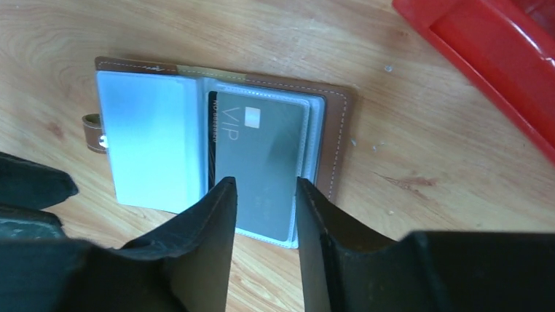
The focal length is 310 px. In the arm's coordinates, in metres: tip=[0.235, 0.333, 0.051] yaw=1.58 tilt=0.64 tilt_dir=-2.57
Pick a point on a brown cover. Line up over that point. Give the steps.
Brown cover: at (336, 94)
Spot straight below the gripper: (273, 165)
Offset right in the picture ≈ 0.030 m
Offset up in the picture ≈ 0.039 m
Picture right, in the arm's axes = (cos(yaw), sin(yaw)) = (cos(1.58), sin(1.58)) = (-0.009, 1.000)
Picture up, in the arm's axes = (-sin(yaw), cos(yaw)) = (-1.000, -0.009)
Move = offset right × picture right + offset up × picture up = 0.030 × (-0.009, 1.000) + 0.039 × (-1.000, -0.009) = (-0.039, 0.030) m
Target = tip + move = (0.235, 0.333) + (-0.039, 0.030) = (0.196, 0.363) m
Distance to move = √((-0.039)² + 0.030²) = 0.049 m
Lined up before moving (within 0.02 m)? 0.049 ≥ 0.02, so no
